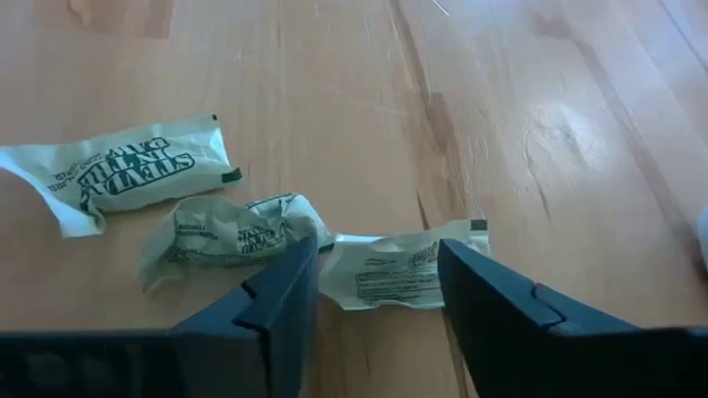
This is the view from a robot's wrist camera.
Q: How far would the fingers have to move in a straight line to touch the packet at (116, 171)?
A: 0.079 metres in a straight line.
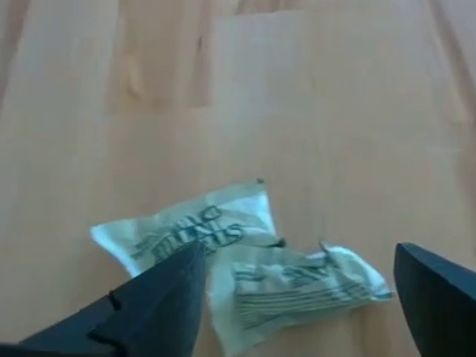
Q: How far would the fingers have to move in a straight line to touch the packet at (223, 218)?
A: 0.036 metres in a straight line.
